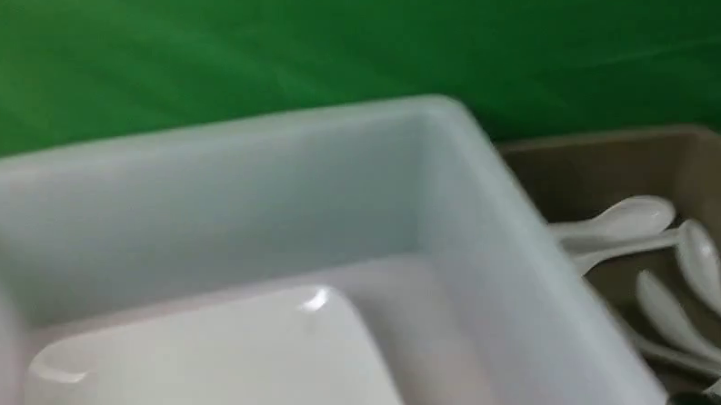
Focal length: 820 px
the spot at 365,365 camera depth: 575 mm.
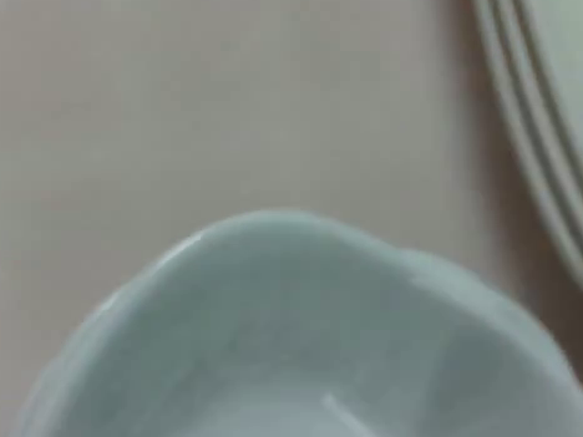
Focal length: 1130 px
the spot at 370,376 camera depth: 231 mm.
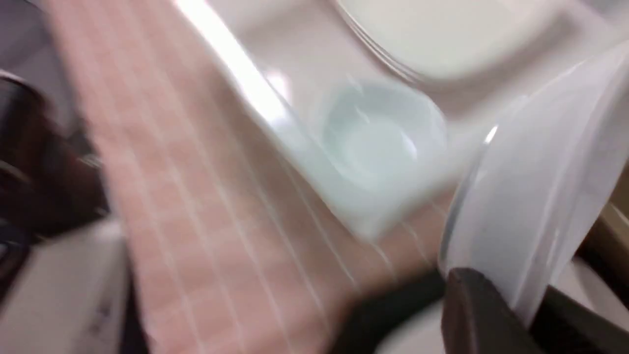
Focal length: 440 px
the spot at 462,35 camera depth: 599 mm.
